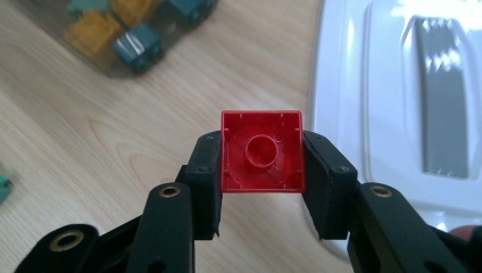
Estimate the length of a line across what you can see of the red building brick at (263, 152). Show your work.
Physical span ≈ 3.1 cm
Edges: (263, 191), (264, 111)
Apparent span = √((264 - 263)² + (191 - 111)²) = 80 px
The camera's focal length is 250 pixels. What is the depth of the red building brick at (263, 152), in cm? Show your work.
Distance = focal length × physical span / apparent span = 250 × 3.1 / 80 = 9.7 cm
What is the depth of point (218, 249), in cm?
15.4
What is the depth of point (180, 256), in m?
0.05
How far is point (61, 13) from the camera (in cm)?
22.3
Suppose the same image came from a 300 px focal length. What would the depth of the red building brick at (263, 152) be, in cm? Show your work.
Distance = focal length × physical span / apparent span = 300 × 3.1 / 80 = 11.6 cm
